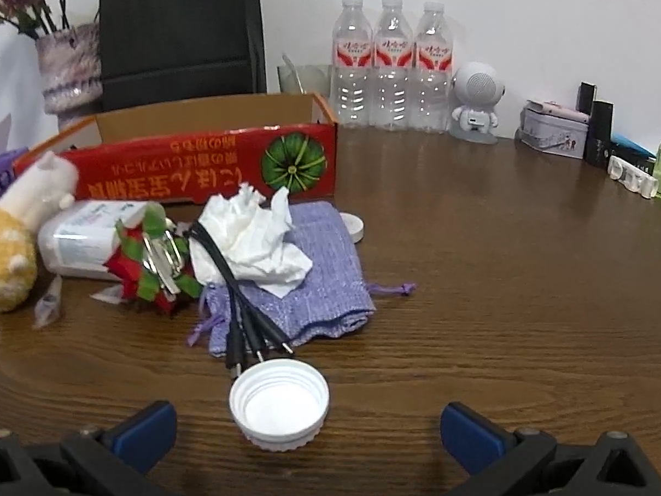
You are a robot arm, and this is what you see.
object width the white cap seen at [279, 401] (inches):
1.6
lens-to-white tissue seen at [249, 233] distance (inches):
9.0
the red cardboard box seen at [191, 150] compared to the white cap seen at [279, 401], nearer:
white cap
